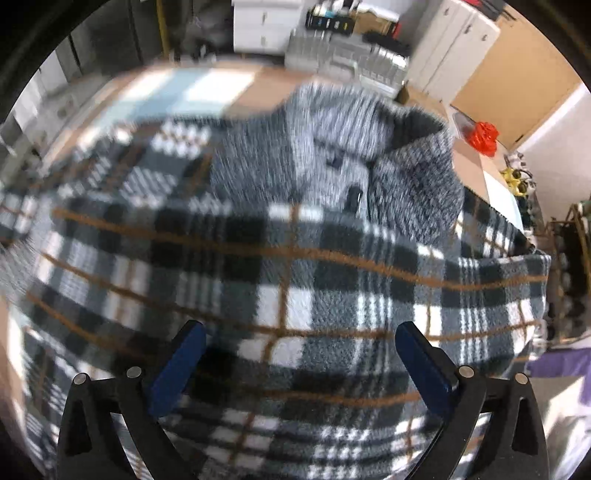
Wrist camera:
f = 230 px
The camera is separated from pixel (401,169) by 15.2 centimeters.
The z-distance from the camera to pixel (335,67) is 61.2 centimeters.
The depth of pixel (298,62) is 63.4 centimeters.
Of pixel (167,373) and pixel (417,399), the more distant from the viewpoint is pixel (417,399).
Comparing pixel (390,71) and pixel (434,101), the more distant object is pixel (434,101).
